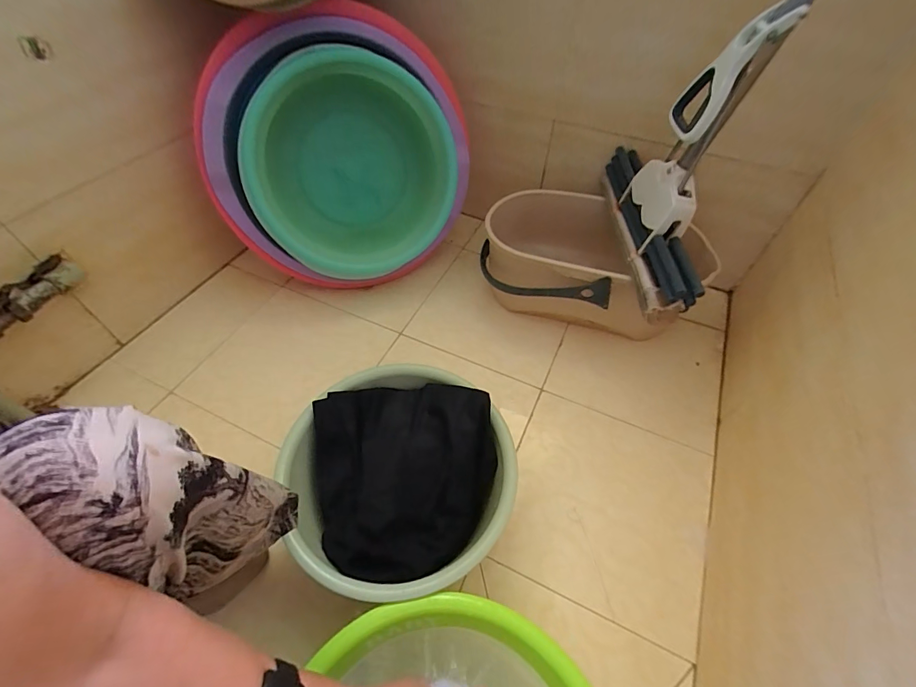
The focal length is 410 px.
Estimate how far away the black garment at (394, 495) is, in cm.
55.4
